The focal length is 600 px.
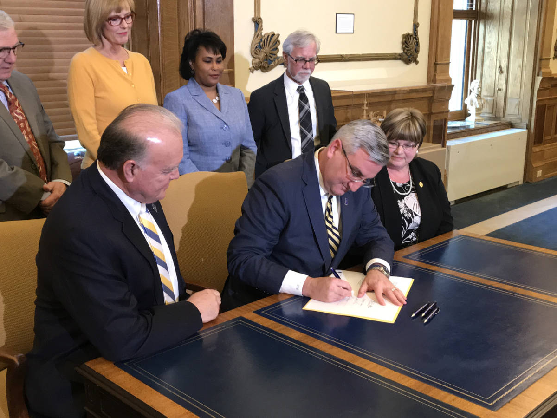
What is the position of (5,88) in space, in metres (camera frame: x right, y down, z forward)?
(-1.15, -0.51, 2.50)

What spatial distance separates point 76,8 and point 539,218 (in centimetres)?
470

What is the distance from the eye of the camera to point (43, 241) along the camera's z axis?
1593 millimetres

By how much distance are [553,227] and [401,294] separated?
4.42m

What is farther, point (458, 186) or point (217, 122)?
point (458, 186)

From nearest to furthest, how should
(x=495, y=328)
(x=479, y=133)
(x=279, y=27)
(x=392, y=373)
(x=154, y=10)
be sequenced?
(x=392, y=373) → (x=495, y=328) → (x=154, y=10) → (x=279, y=27) → (x=479, y=133)

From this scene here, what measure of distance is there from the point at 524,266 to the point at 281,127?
1.70m

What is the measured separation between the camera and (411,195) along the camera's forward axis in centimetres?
289

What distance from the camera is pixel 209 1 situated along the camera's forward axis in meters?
3.98

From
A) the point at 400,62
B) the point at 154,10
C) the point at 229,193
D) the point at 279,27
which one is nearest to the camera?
the point at 229,193

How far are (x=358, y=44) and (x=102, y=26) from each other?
10.4 ft

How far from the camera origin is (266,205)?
2174 millimetres

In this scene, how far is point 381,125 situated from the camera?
9.35 ft

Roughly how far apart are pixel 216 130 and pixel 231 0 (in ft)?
4.73

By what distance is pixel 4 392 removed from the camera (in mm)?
1767

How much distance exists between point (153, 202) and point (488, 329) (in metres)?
1.05

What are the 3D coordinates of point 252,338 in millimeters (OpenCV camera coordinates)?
(-69, 348, 1621)

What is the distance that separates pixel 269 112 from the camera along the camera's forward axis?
355cm

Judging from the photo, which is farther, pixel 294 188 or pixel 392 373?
pixel 294 188

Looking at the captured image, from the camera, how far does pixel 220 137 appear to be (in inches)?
123

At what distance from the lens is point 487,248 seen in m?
2.49

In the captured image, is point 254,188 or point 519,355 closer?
point 519,355

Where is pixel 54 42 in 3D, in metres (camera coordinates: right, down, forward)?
(-1.33, -0.99, 3.52)
